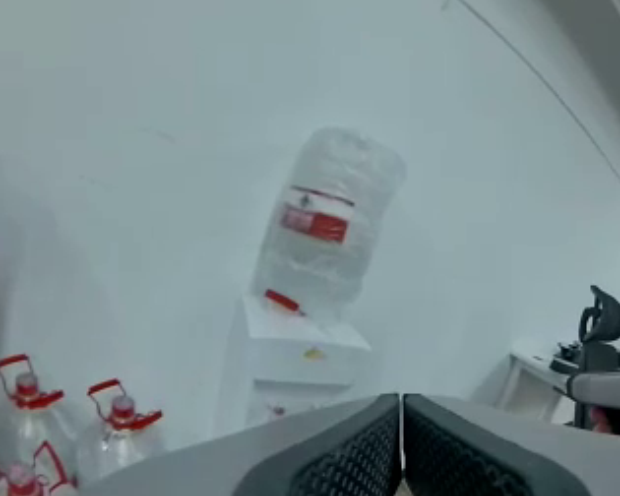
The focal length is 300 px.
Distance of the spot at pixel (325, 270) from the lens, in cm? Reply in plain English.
The spot at pixel (325, 270) appears at a camera distance of 68 cm.
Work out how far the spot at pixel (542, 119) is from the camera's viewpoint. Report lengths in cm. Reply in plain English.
In this image, the depth of the spot at pixel (542, 119) is roughly 101 cm.
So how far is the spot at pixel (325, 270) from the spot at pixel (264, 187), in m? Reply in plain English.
Taking depth into account, the spot at pixel (325, 270) and the spot at pixel (264, 187) are 0.27 m apart.
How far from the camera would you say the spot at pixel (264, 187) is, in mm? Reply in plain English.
The spot at pixel (264, 187) sits 780 mm from the camera.
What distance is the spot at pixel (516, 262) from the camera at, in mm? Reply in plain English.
The spot at pixel (516, 262) has a depth from the camera of 1052 mm.
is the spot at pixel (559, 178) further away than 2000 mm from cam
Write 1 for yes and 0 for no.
0
